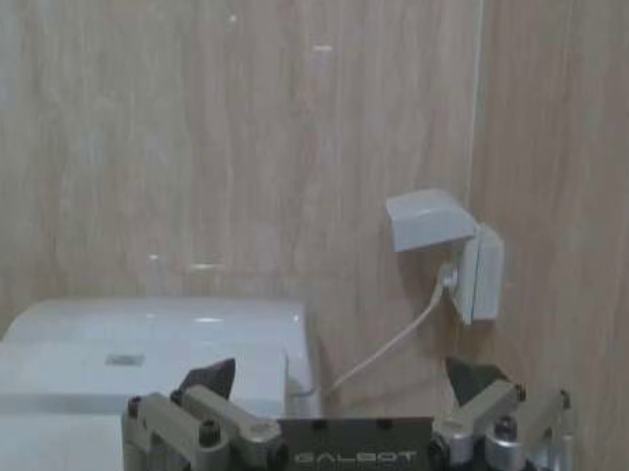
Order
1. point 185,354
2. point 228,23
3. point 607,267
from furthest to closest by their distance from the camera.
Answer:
point 228,23
point 185,354
point 607,267

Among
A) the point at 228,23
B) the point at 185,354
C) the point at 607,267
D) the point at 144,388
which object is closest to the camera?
the point at 607,267

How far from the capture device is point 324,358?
0.794 m

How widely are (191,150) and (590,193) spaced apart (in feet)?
1.852

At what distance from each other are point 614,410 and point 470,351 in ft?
1.103

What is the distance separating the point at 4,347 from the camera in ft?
1.792

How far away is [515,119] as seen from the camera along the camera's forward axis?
58.1cm

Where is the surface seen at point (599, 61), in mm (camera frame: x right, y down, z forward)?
(276, -126, 421)

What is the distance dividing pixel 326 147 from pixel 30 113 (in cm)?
47.7

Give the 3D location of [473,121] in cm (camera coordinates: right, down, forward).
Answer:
(25.9, -13.9, 71.9)

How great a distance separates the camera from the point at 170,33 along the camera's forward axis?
0.697 meters

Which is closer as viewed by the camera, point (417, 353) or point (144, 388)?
point (144, 388)

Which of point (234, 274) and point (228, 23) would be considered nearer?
point (228, 23)

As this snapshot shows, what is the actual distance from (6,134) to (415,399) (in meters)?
0.770

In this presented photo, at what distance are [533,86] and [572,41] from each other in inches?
3.12

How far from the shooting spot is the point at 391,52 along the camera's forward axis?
701 mm

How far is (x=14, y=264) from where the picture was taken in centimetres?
76.6

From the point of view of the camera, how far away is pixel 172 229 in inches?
29.70

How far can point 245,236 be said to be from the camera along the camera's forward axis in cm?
75.6

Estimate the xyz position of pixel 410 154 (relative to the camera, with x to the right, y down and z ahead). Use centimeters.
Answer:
(15.9, -10.0, 73.0)

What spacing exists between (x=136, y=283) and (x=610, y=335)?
687 mm

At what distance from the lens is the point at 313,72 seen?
0.706 metres

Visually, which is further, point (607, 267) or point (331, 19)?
point (331, 19)
